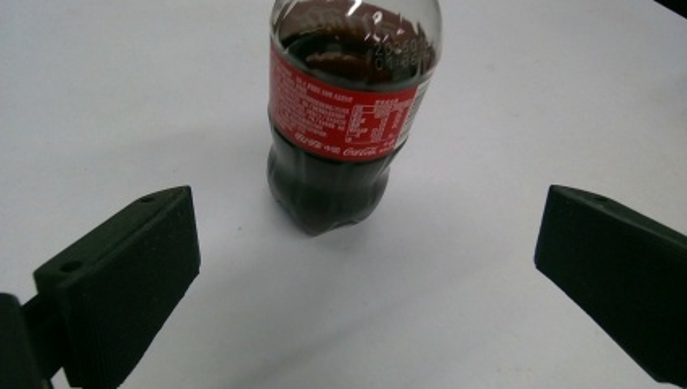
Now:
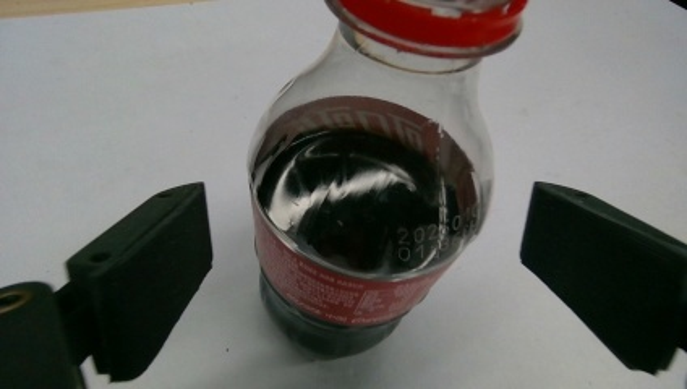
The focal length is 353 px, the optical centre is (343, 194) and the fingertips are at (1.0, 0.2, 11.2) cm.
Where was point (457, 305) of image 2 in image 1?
[429, 203]
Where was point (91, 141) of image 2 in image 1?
[112, 75]
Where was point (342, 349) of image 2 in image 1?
[336, 203]
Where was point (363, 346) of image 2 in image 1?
[354, 206]
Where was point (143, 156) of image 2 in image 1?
[158, 88]
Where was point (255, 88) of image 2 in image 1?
[255, 39]
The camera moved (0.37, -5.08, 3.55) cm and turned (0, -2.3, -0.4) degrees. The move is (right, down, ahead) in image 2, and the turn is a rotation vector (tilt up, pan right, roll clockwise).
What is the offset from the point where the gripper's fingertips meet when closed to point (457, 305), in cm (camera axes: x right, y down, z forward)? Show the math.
Match in image 1: (429, 203)
Lens distortion: small
Corrected for the turn = (429, 203) rotated by (0, 2.3, 0.4) degrees = (444, 204)
Shift in y = 204 - 305 = -101 px
Pixels from centre = 204 - 194 = 10 px
Depth = (focal length · move down - pixels from centre · move ahead) / shift = (353 · (-5.08) - 10 · 3.55) / (-101) = (-1793.24 - 35.5) / (-101) = -1828.74 / (-101) = 18.1 cm
Right of the camera = (x - centre x) · depth / focal length = (457 - 343) · 18.1 / 353 = 5.8 cm
Down from the camera = (y - centre y) · depth / focal length = (305 - 194) · 18.1 / 353 = 5.7 cm
Offset = (right, down, depth) - fingertips = (5.8, 5.7, 18.1) - (1.0, 0.2, 11.2) = (4.8, 5.5, 6.9) cm
Would the fingertips close on that exact spot? no
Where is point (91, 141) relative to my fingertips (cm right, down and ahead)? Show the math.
Match in image 1: (112, 75)
Lens distortion: small
Corrected for the turn = (112, 75) rotated by (0, 2.3, 0.4) degrees = (133, 76)
Shift in y = 76 - 141 = -65 px
Pixels from centre = 76 - 194 = -118 px
Depth = (focal length · move down - pixels from centre · move ahead) / shift = (353 · (-5.08) - (-118) · 3.55) / (-65) = (-1793.24 - (-418.9)) / (-65) = -1374.34 / (-65) = 21.1 cm
Right of the camera ≈ -15.3 cm
Down from the camera ≈ -3.2 cm
Offset = (right, down, depth) - fingertips = (-15.3, -3.2, 21.1) - (1.0, 0.2, 11.2) = (-16.3, -3.4, 9.9) cm
Would the fingertips close on that exact spot? no
